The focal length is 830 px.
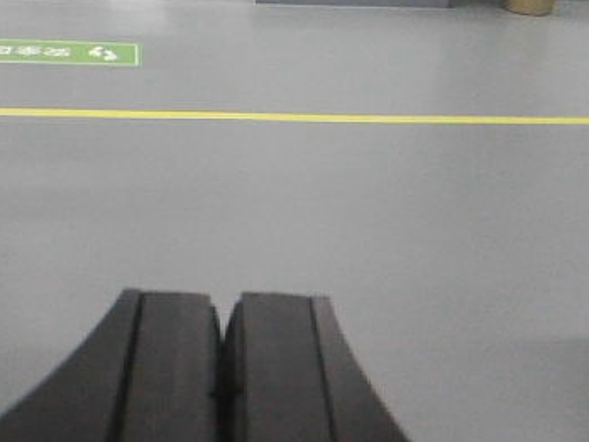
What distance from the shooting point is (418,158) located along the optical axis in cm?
248.6

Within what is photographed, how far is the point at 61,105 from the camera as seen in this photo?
101.62 inches

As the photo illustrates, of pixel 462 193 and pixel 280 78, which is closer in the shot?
pixel 462 193

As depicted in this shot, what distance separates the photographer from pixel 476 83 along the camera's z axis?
318.8cm

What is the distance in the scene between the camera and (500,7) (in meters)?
4.361

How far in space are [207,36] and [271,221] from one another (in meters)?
1.617

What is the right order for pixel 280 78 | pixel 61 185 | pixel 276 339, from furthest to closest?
1. pixel 280 78
2. pixel 61 185
3. pixel 276 339

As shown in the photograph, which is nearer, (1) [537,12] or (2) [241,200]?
(2) [241,200]

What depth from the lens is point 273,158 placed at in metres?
2.377

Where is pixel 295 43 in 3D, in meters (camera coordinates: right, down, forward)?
(0.006, -0.738, 3.447)

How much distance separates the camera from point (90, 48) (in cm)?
314.2

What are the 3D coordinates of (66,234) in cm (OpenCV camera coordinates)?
(-51.9, 3.2, 187.7)

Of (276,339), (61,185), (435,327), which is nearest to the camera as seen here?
(276,339)

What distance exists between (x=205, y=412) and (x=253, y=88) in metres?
2.857

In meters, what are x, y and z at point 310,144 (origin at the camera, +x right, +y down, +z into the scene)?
(0.049, -0.228, 2.497)

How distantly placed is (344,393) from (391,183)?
2.233m

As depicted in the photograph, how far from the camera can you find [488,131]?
2.749m

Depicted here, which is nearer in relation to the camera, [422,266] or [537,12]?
[422,266]

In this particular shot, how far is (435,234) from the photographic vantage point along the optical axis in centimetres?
207.7

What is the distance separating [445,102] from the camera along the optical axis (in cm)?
297.1

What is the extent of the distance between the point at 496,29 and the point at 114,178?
2.403 m

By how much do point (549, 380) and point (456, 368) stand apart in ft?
0.544

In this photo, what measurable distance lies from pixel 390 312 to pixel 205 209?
1.834 feet
